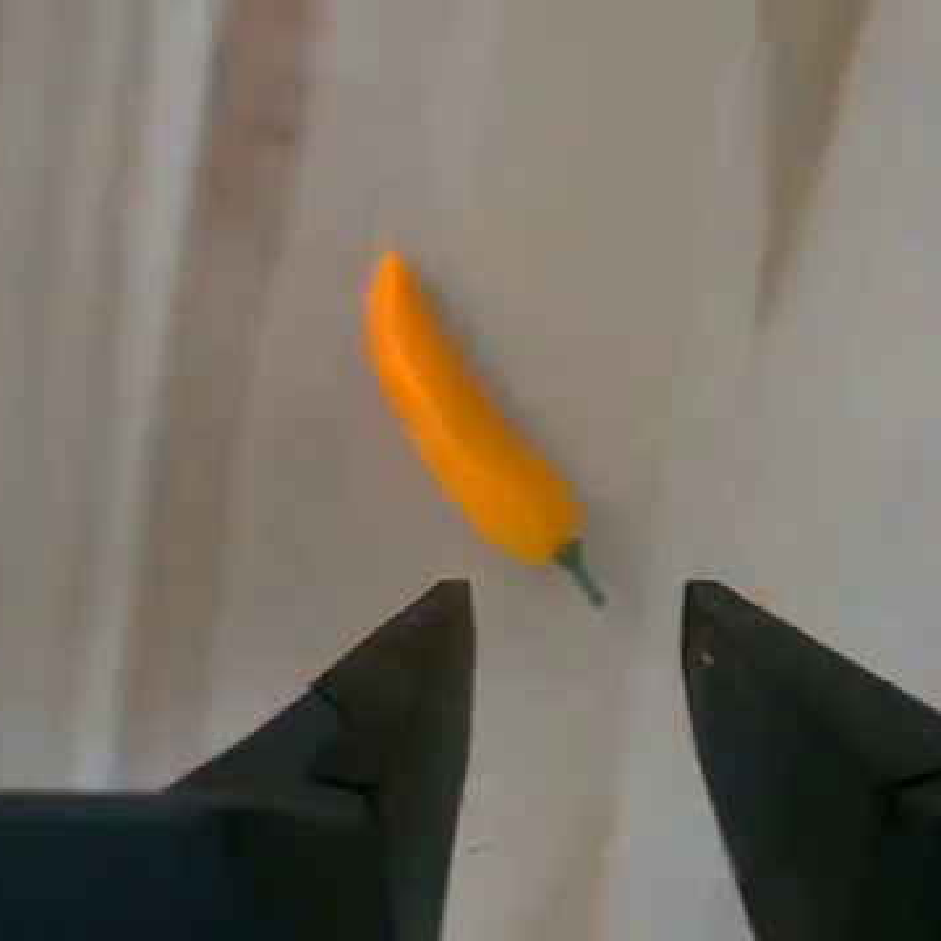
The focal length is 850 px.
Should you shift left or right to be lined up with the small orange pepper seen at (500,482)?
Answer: Easy: left.
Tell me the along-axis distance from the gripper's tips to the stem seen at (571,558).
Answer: 3.7 centimeters along the approach axis.
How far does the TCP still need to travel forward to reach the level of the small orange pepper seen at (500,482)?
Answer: 3.0 centimeters forward.
